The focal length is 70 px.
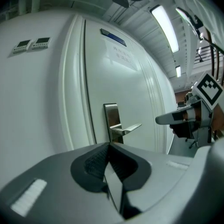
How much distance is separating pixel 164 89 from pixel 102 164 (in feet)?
4.606

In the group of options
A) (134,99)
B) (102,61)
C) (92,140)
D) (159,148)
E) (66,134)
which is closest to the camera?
(66,134)

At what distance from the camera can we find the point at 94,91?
254 millimetres

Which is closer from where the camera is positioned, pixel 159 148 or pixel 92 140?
pixel 92 140

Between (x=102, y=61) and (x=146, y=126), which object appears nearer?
(x=102, y=61)

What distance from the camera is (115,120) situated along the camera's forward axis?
28.7cm

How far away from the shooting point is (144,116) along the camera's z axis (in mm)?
452

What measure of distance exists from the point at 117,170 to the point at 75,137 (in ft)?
0.533

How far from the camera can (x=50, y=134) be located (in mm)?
154

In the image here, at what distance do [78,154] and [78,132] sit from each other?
5.98 inches

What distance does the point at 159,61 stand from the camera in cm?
152.8

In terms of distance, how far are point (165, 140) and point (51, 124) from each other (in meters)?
1.192

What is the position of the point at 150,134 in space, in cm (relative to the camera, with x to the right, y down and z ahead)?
(31.5, 18.8, 49.0)

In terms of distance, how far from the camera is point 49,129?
0.504ft

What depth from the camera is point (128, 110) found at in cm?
36.1

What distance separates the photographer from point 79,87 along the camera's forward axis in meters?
0.219

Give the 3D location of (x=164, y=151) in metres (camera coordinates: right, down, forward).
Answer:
(0.775, 0.582, 0.753)

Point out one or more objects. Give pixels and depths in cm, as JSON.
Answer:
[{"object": "plate", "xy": [111, 115], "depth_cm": 27.9}]
